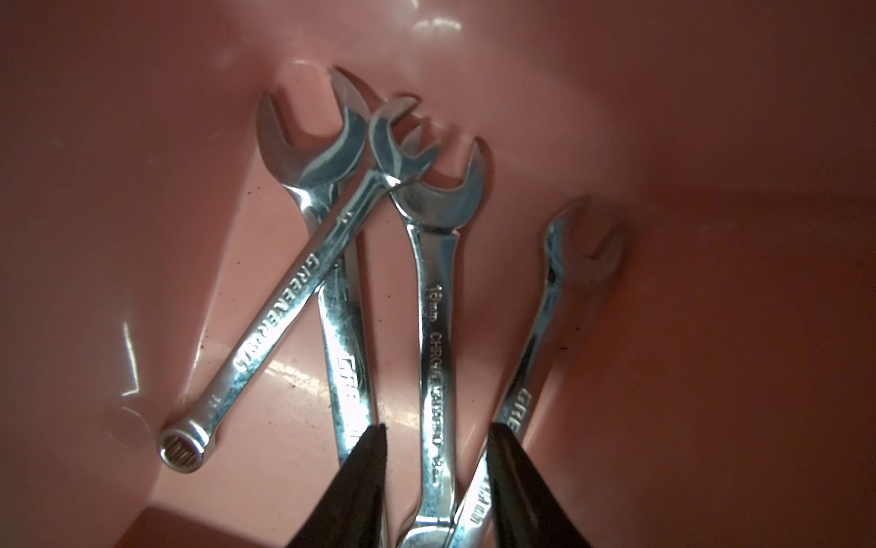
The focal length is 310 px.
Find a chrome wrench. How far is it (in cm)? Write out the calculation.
Location: (184, 440)
Opposite edges: (181, 472), (398, 146)
Apparent size = sqrt((398 - 181)^2 + (472 - 146)^2) = 392 px
Actual size: about 13.9 cm
Distance from the camera = focal length * actual size / apparent size = 310 * 13.9 / 392 = 11.0 cm
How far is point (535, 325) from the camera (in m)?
0.118
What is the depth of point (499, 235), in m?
0.113
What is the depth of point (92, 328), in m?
0.085
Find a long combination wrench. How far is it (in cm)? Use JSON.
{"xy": [436, 212], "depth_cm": 10.6}
